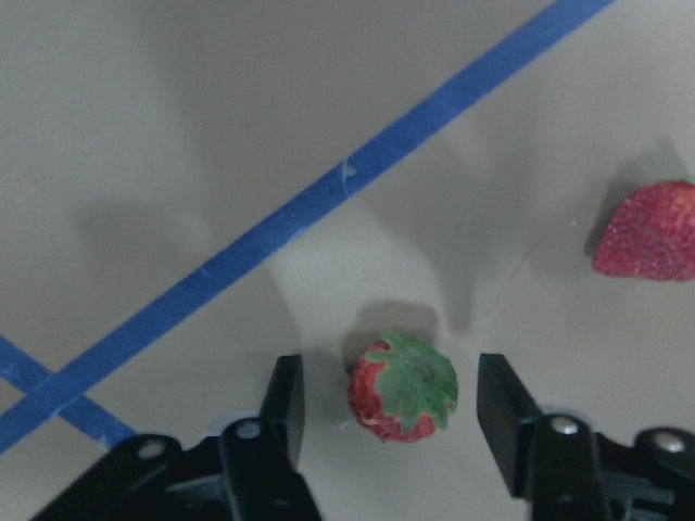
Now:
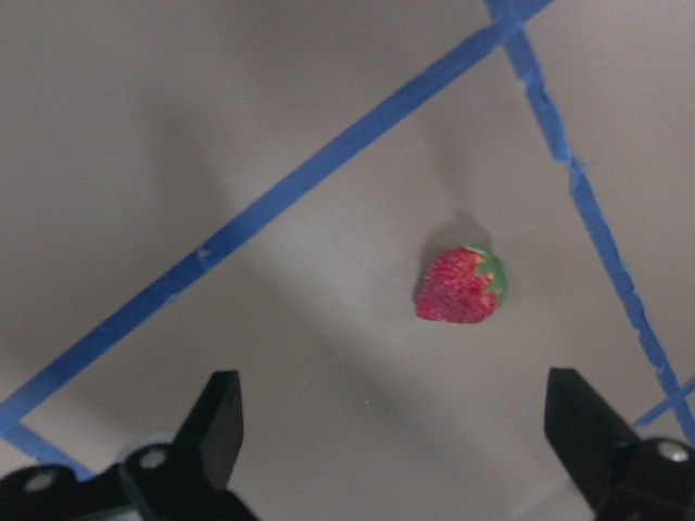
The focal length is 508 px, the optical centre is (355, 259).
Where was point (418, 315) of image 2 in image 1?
[596, 269]
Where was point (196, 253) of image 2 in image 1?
[339, 170]
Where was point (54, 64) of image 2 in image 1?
out of view
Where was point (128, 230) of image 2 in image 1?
[252, 131]
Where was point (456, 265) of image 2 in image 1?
[675, 202]
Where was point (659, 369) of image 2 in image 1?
out of view
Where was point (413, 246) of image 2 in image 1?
[600, 178]
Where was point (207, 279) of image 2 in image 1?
[348, 209]
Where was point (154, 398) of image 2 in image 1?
[260, 369]
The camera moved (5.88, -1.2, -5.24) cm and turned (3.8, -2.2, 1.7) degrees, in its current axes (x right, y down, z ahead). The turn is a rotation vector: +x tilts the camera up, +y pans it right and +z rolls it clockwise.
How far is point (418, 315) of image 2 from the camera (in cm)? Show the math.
Same point in image 1: (596, 269)
Lens distortion: small
Without the rotation = (596, 269) rotated by (-3.8, 2.2, -1.7) degrees = (622, 296)
Shift in x = 622 − 418 = 204 px
Pixels from centre = 622 − 355 = 267 px
Depth = (focal length × move right − pixels from centre × move ahead) ÷ shift = (508 × 5.88 − 267 × (-5.24)) ÷ 204 = (2987.04 − (-1399.08)) ÷ 204 = 4386.12 ÷ 204 = 21.5 cm
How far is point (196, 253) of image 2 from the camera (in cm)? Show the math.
Same point in image 1: (339, 170)
Lens distortion: small
Without the rotation = (339, 170) rotated by (-3.8, 2.2, -1.7) degrees = (356, 205)
Shift in x = 356 − 196 = 160 px
Pixels from centre = 356 − 355 = 1 px
Depth = (focal length × move right − pixels from centre × move ahead) ÷ shift = (508 × 5.88 − 1 × (-5.24)) ÷ 160 = (2987.04 − (-5.24)) ÷ 160 = 2992.28 ÷ 160 = 18.7 cm
